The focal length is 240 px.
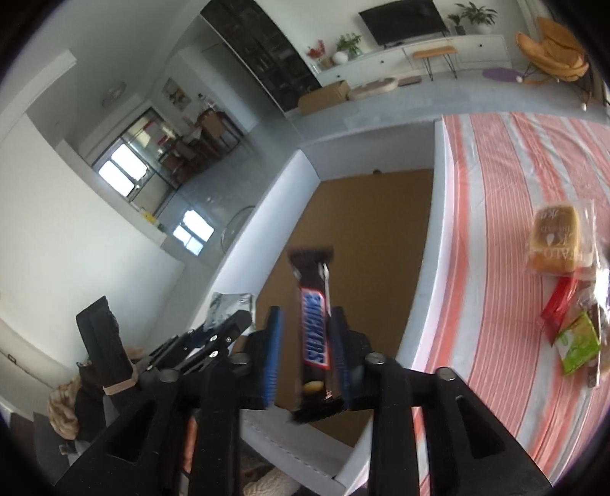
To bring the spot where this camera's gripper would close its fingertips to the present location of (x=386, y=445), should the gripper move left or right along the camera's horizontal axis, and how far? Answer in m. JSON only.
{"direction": "right", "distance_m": 0.020}

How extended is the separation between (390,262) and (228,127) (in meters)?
4.335

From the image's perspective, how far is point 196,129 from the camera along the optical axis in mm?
3405

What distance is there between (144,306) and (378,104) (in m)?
2.915

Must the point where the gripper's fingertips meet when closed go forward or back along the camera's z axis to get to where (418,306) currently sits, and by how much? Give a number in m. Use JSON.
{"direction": "forward", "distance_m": 0.030}

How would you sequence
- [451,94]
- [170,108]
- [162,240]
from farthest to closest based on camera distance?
1. [170,108]
2. [162,240]
3. [451,94]

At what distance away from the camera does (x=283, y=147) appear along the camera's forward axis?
8.120 ft

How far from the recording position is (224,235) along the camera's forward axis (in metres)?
2.077

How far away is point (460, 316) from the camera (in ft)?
0.683

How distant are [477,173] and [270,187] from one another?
1.229 feet

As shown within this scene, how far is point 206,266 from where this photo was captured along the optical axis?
1.955 meters

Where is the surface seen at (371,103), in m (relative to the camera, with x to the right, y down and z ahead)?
(0.697, -1.490, 1.956)

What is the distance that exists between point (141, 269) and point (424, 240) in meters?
2.150

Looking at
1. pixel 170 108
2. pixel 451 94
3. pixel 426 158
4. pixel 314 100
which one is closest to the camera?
pixel 426 158

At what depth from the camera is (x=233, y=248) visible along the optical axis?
38.7cm

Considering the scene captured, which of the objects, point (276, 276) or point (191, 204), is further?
point (191, 204)

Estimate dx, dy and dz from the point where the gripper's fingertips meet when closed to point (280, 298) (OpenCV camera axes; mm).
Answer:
(-36, 38, 245)

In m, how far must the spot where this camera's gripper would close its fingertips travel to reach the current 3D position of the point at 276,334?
0.031

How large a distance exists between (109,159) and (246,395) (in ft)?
17.676

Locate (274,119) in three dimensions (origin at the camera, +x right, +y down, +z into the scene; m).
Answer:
(-0.465, -2.256, 3.528)

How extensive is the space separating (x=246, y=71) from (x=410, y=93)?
10.556 ft

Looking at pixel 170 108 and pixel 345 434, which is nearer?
pixel 345 434

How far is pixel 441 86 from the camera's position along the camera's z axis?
1.479 m

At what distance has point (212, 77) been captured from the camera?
3.048m

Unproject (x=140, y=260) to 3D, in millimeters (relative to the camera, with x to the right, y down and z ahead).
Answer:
(-1421, 67, 1721)

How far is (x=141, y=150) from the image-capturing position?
12.468 ft
